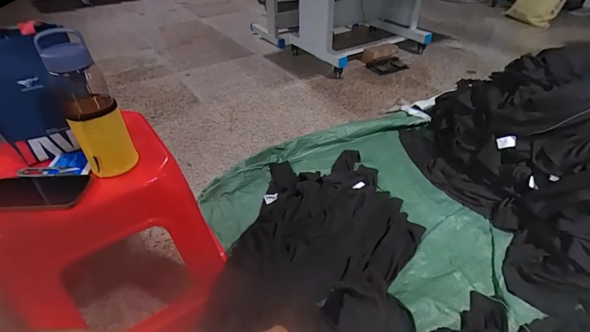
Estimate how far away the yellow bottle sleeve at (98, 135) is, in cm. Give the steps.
Edge pixels: (85, 98), (120, 175)
Actual size ≈ 14.4 cm
Size in the image = sqrt((120 - 85)^2 + (175 - 98)^2) = 85 px
Focal length ≈ 320 px
Depth = focal length * actual size / size in the image = 320 * 14.4 / 85 = 54.2 cm
